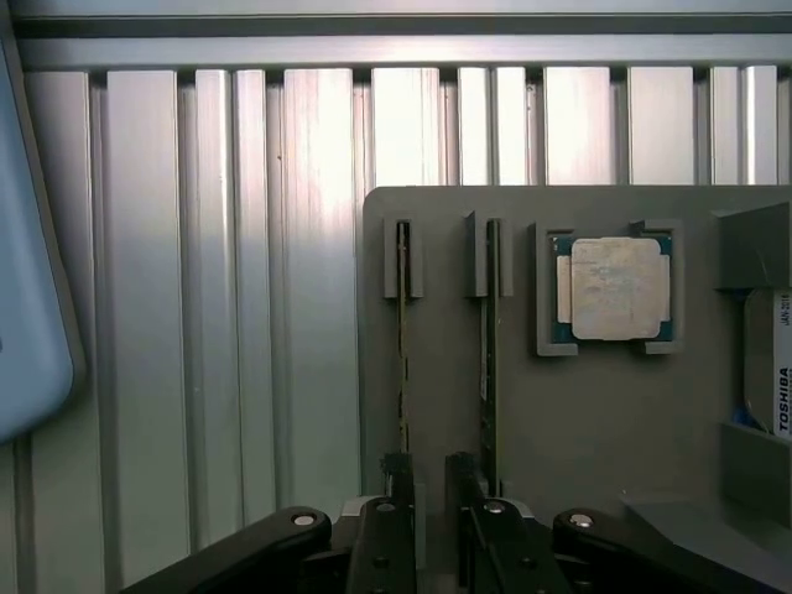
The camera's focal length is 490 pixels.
Q: Judging by the image, how wide do you think the square silver processor @ (616,285) is? Roughly is fine.
A: 2 in wide.
Q: What is the depth value of the square silver processor @ (616,285)? Roughly is fine.
A: Looks like 8 in.
